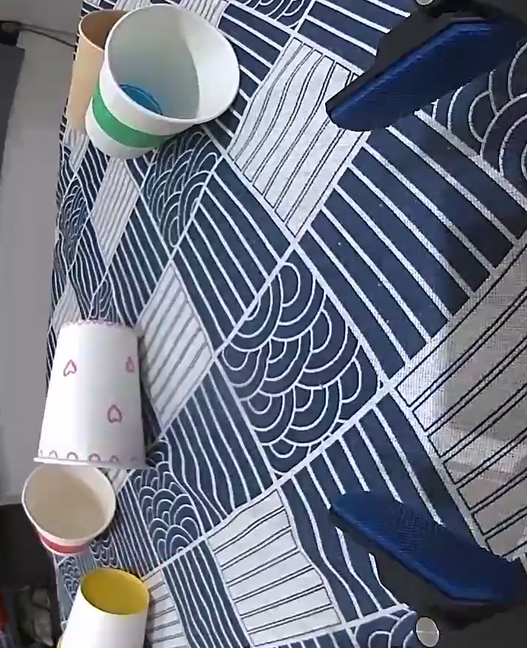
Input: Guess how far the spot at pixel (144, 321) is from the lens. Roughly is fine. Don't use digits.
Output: twenty-nine centimetres
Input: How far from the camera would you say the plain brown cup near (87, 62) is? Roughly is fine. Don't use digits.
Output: twenty-five centimetres
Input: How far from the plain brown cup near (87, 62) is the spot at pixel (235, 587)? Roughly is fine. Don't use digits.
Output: thirty-four centimetres
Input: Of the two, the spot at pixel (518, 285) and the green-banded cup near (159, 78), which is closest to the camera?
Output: the spot at pixel (518, 285)
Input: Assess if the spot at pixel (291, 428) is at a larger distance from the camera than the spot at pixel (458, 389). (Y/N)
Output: Y
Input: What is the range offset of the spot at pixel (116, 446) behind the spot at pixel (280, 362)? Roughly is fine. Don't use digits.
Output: five centimetres
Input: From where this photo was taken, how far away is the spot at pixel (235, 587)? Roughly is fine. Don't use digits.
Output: twenty-one centimetres
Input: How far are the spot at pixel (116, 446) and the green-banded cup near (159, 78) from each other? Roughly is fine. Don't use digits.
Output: twenty-three centimetres
